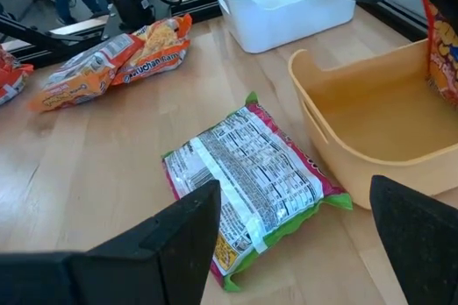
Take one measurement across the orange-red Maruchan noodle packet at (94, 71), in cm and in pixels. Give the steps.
True size: about 15.8 cm
Opposite edges: (29, 103), (133, 53)
Apparent size = sqrt((133 - 29)^2 + (103 - 53)^2) = 115 px
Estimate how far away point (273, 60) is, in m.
0.39
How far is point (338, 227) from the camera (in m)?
0.21
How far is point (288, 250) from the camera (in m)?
0.20
